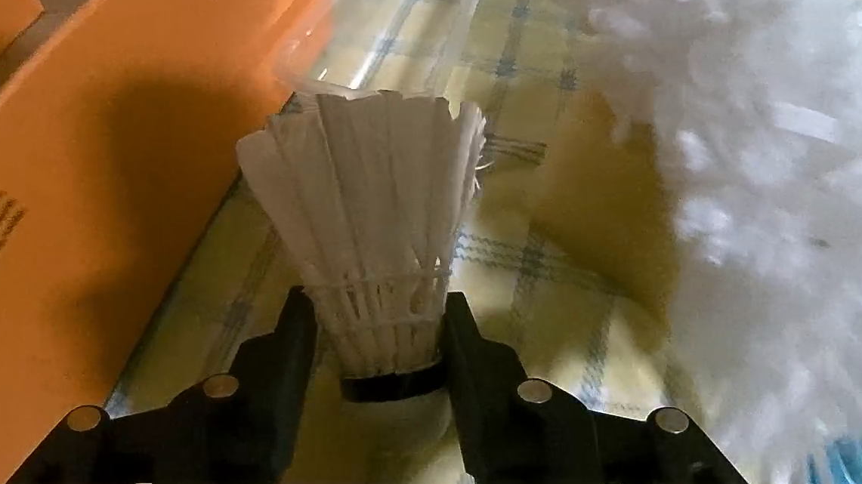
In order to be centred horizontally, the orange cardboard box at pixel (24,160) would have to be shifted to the right.
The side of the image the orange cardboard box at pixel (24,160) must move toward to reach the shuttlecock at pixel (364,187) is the right.
